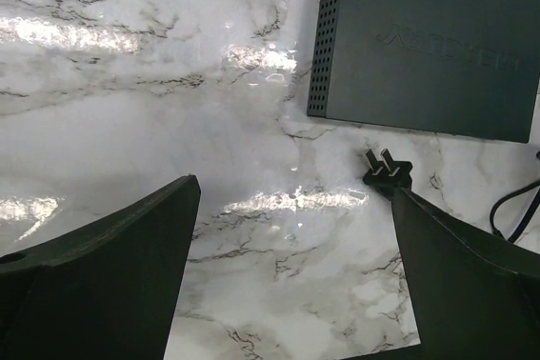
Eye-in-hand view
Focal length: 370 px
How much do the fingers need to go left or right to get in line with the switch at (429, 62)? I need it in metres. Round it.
That's 0.08m to the right.

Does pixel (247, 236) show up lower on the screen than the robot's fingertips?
Yes.

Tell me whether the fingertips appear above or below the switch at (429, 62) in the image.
The fingertips appear below the switch at (429, 62) in the image.

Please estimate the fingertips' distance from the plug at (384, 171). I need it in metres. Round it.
Roughly 0.09m.

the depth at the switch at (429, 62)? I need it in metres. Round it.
The depth is 0.21m.

